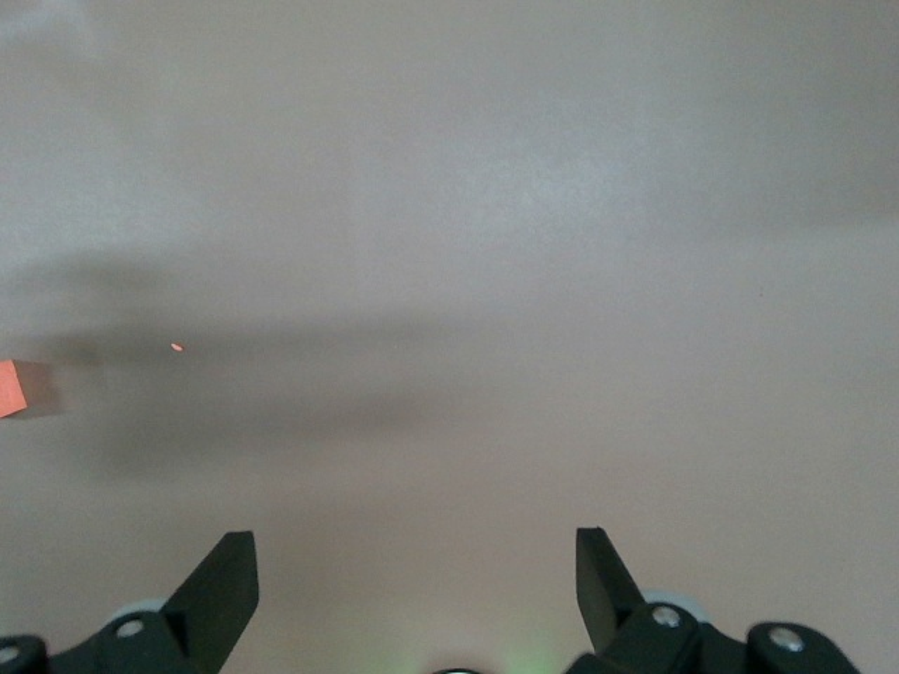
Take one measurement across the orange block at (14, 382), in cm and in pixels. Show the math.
Physical span ≈ 6.3 cm
Edges: (14, 364), (14, 413)
Span in pixels = 413 - 364 = 49 px
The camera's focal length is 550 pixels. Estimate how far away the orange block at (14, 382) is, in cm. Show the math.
Distance from the camera = focal length · physical span / span in pixels = 550 · 6.3 / 49 = 70.7 cm
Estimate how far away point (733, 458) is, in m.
0.661
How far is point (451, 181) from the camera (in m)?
0.615
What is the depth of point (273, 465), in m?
0.686
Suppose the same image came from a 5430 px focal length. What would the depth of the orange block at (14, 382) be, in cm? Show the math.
Distance from the camera = focal length · physical span / span in pixels = 5430 · 6.3 / 49 = 698.1 cm
